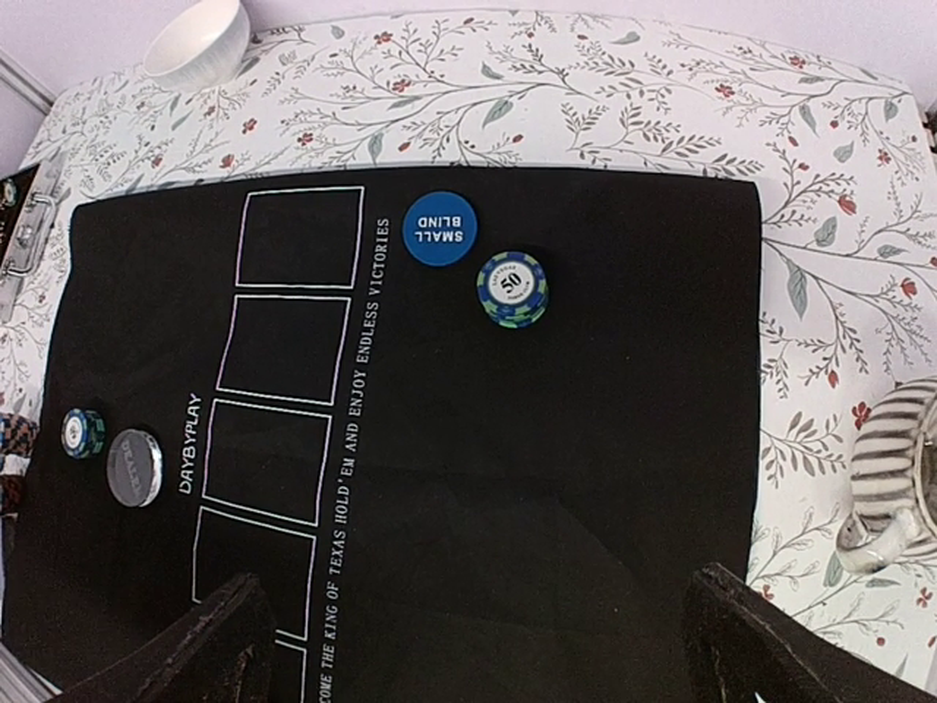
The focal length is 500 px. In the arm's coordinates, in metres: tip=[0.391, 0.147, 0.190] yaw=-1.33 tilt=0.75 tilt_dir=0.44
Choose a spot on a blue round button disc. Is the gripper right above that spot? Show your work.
Blue round button disc: pixel (441, 223)
Where the gripper would land: (534, 532)
Error right in the image ≈ -0.049 m
Error up in the image ≈ 0.188 m
Image right, in the arm's axes = (cos(yaw), sin(yaw)) = (cos(-1.33), sin(-1.33)) = (0.238, -0.971)
Image up, in the arm's axes = (-sin(yaw), cos(yaw)) = (0.971, 0.238)
Move = error right × image right + error up × image up = -0.049 × (0.238, -0.971) + 0.188 × (0.971, 0.238) = (0.171, 0.092) m
Target = tip + move = (0.391, 0.147) + (0.171, 0.092) = (0.562, 0.239) m
Distance to move = √(0.171² + 0.092²) = 0.194 m
Lined up (within 0.02 m)? 0.194 ≥ 0.02, so no
